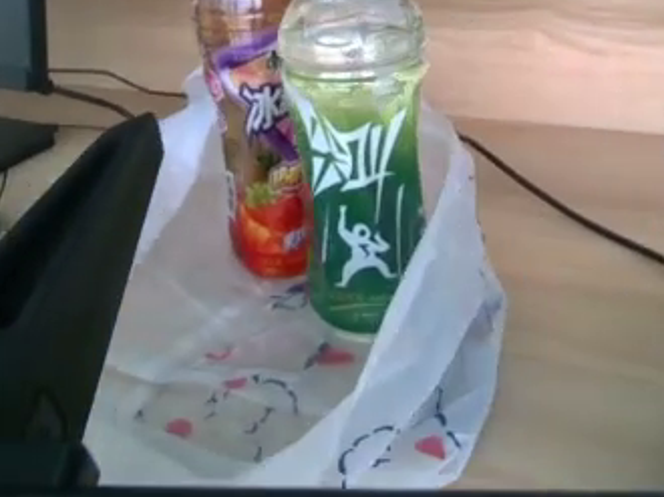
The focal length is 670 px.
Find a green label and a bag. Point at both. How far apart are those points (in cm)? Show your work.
Green label: at (355, 121), depth ~ 28.2 cm
Bag: at (246, 399), depth ~ 31.9 cm
Gap in the image plane ~ 14.2 cm
Depth gap = 31.9 - 28.2 = 3.7 cm
Straight-line distance = sqrt(gap in the image plane**2 + depth gap**2) = sqrt(14.2**2 + 3.7**2) = 14.7 cm
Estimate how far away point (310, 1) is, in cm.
27.5
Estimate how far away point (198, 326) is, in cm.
36.7
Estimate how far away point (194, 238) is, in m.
0.417
